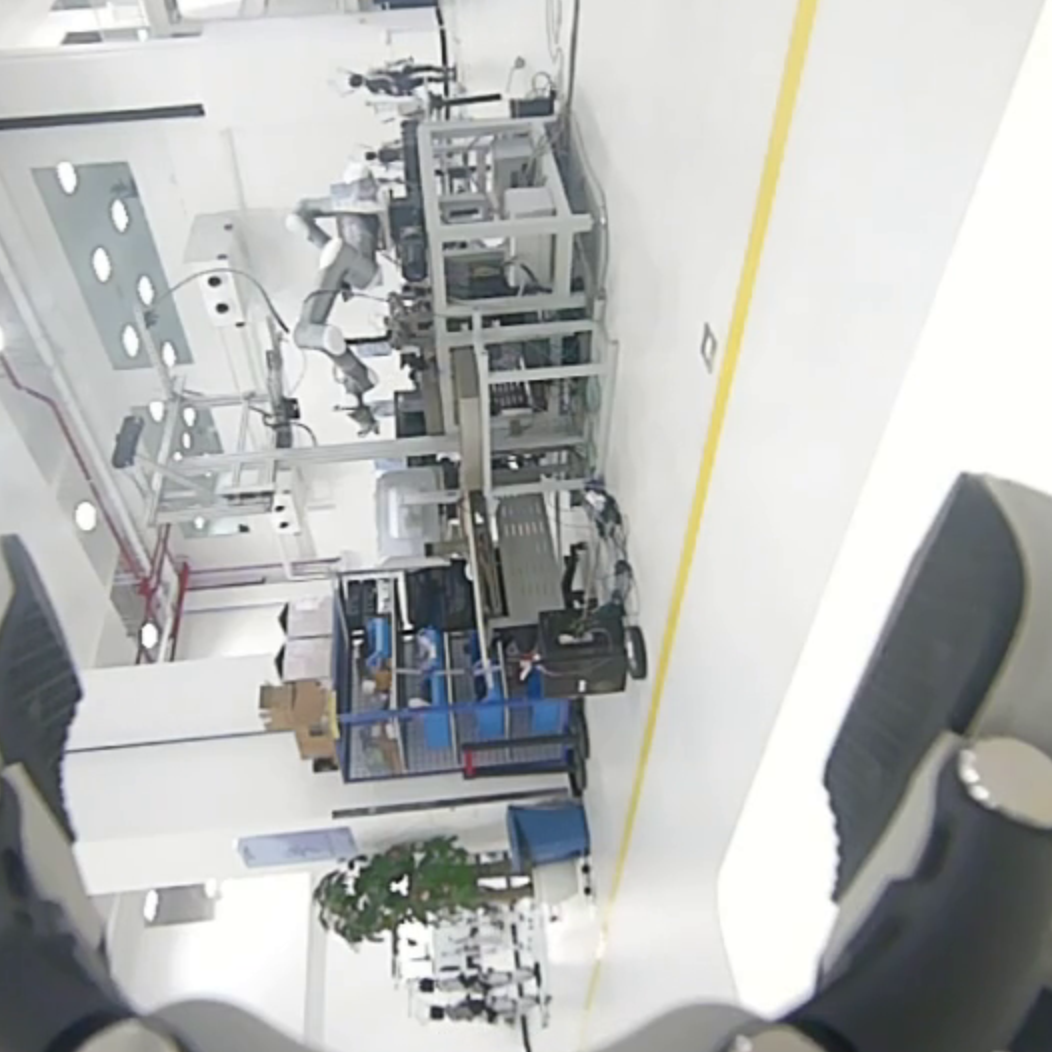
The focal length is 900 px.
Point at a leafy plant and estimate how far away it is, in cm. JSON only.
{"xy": [423, 879], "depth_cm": 594.4}
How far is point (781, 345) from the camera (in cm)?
238.8
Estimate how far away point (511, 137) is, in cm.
428.5
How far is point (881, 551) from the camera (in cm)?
47.0
